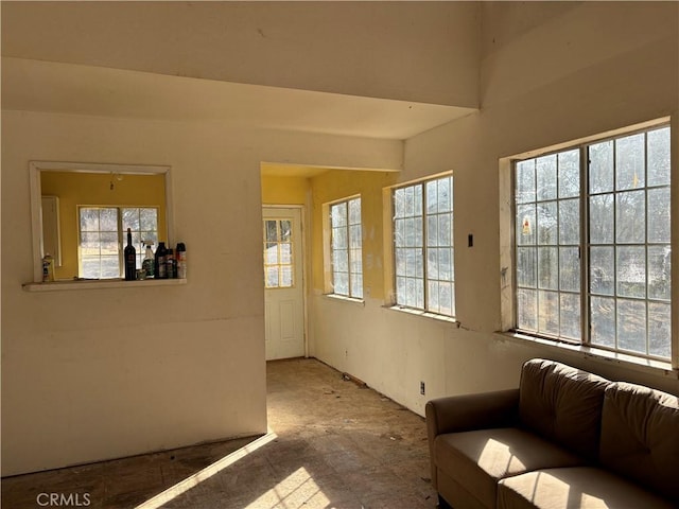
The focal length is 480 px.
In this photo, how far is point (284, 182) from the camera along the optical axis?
20.4 ft

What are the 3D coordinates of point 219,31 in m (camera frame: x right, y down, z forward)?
(-0.66, -1.22, 2.64)

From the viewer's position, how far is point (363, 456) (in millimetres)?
3328

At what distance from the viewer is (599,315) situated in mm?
2684

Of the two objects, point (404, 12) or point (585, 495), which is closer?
point (585, 495)

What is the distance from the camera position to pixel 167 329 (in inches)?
139

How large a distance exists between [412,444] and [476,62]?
2748 mm

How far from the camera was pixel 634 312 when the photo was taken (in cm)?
249

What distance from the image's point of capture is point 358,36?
2.96 meters

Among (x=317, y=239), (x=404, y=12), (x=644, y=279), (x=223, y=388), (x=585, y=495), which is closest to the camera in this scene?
(x=585, y=495)

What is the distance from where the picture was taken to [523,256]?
3.19m

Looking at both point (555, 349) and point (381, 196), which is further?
point (381, 196)

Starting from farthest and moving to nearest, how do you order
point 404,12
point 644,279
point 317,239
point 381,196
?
point 317,239 → point 381,196 → point 404,12 → point 644,279

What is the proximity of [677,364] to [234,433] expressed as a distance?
2.93 m

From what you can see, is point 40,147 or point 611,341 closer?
point 611,341

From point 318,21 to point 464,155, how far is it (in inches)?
55.6

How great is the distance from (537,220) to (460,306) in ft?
3.00

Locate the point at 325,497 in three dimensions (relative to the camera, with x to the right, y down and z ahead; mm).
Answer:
(-83, 1415, 2805)

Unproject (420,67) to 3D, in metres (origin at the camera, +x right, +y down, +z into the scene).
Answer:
(0.53, -1.22, 3.13)

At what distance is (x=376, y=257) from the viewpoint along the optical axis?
4.81m

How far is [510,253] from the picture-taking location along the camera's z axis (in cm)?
326

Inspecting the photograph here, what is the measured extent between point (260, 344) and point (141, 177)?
104 inches

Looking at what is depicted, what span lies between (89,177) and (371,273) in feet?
10.2
